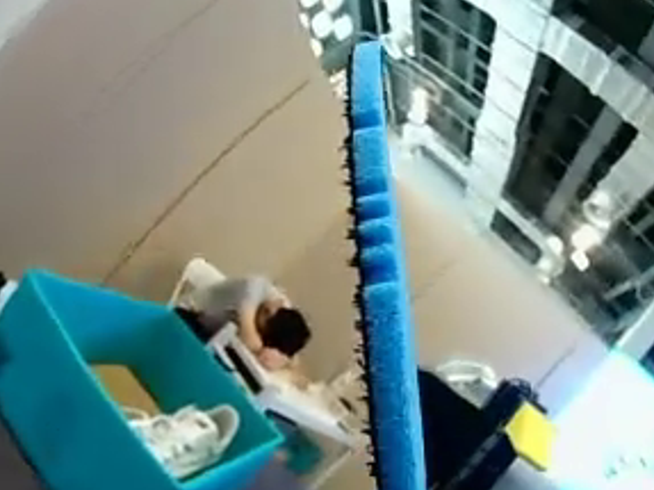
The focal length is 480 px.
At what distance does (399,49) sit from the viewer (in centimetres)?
644.2

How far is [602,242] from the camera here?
5929 millimetres

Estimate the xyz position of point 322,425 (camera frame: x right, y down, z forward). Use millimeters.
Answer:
(-33, 737, 1899)

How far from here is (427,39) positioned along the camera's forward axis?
618.0cm

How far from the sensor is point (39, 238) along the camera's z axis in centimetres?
193.7

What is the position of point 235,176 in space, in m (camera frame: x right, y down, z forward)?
(-0.489, -0.371, 2.532)

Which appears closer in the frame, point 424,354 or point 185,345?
point 185,345

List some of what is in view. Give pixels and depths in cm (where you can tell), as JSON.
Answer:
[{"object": "blue insole", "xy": [381, 306]}, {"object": "teal shoebox", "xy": [78, 452], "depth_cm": 40.4}]

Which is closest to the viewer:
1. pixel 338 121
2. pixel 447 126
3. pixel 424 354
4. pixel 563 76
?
pixel 424 354

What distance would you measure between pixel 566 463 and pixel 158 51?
91.94 inches

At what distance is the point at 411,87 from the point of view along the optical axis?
22.931 feet

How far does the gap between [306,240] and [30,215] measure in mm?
1661

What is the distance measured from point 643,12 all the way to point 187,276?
4571 mm

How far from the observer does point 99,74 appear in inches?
64.63

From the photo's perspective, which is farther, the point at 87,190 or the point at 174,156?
the point at 174,156

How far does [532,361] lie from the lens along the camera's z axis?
7.266 ft

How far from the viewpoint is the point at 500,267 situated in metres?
2.495

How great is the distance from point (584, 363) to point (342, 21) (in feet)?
18.793
